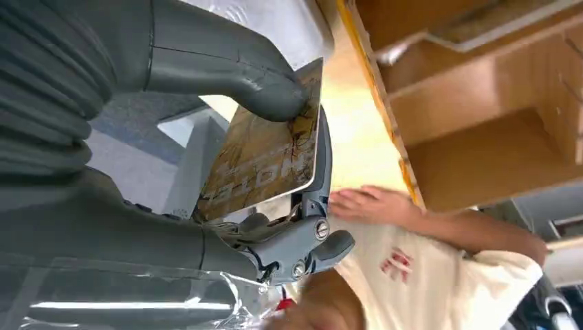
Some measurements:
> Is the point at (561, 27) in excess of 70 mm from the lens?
yes
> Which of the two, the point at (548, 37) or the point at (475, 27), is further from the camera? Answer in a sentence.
That's the point at (548, 37).
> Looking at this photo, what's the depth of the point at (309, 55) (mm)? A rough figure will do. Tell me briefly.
About 211 mm.
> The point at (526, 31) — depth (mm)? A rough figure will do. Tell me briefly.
Approximately 142 mm.
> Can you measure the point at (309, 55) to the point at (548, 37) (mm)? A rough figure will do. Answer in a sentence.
I get 141 mm.
